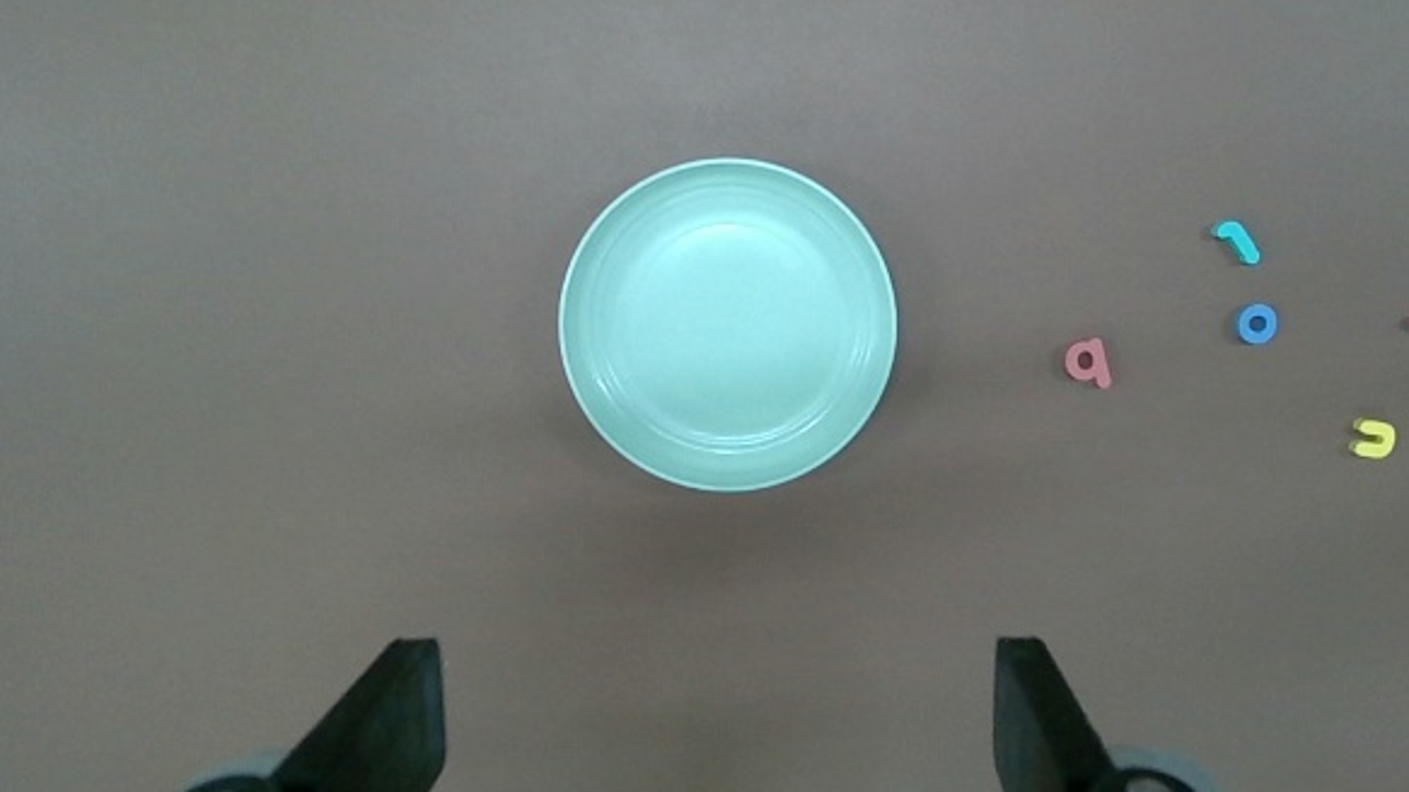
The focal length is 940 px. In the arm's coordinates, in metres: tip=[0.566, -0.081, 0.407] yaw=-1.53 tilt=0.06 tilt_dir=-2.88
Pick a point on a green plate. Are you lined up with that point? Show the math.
Green plate: pixel (728, 307)
Going straight down, the gripper lands at: (754, 308)
Error right in the image ~ -0.016 m
Error up in the image ~ 0.000 m
Image right, in the arm's axes = (cos(yaw), sin(yaw)) = (cos(-1.53), sin(-1.53)) = (0.041, -0.999)
Image up, in the arm's axes = (-sin(yaw), cos(yaw)) = (0.999, 0.041)
Move = error right * image right + error up * image up = -0.016 * (0.041, -0.999) + 0.000 * (0.999, 0.041) = (-0.001, 0.016) m
Target = tip + move = (0.566, -0.081) + (-0.001, 0.016) = (0.565, -0.065) m
Distance to move = sqrt((-0.001)**2 + 0.016**2) = 0.016 m
Lined up (within 0.02 m)? 0.016 < 0.02, so yes
